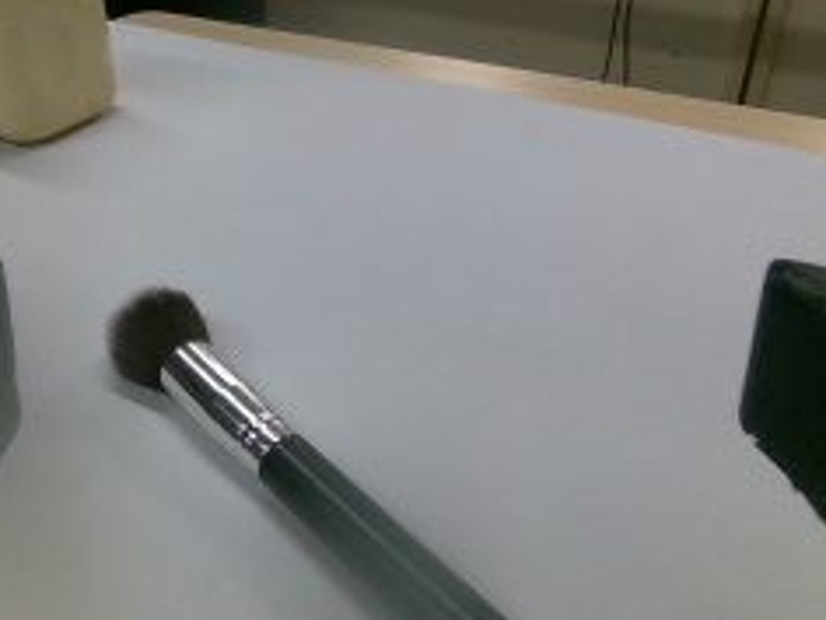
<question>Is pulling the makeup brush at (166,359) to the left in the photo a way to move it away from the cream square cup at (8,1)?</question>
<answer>no</answer>
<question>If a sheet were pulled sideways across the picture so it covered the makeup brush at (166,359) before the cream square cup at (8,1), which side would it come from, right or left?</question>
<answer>right</answer>
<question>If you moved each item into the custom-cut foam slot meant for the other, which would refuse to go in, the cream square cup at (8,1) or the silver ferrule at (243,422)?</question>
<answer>the cream square cup</answer>
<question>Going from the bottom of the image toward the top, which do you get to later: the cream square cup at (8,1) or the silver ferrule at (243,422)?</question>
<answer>the cream square cup</answer>
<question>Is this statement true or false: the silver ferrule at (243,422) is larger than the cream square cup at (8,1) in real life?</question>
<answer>false</answer>
